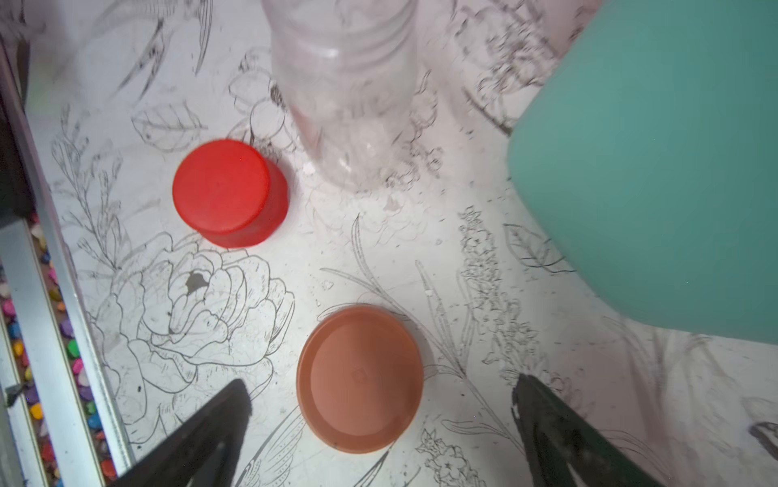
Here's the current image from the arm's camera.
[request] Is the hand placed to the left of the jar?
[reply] no
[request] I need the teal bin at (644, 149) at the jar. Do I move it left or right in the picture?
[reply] left
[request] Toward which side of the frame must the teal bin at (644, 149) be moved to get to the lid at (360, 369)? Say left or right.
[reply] left
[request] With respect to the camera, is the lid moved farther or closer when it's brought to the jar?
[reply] closer
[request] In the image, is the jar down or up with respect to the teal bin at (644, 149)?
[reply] up
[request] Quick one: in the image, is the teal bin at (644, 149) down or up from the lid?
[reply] up
